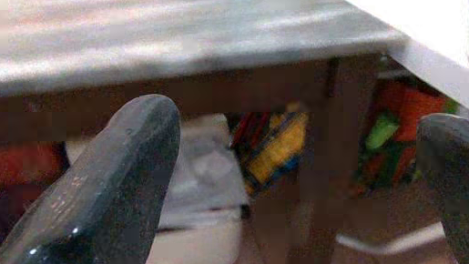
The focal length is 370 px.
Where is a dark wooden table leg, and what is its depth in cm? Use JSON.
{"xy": [331, 143], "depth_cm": 51.5}
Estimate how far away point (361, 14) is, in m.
0.47
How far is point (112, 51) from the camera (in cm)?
34.7
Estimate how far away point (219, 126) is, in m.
0.96
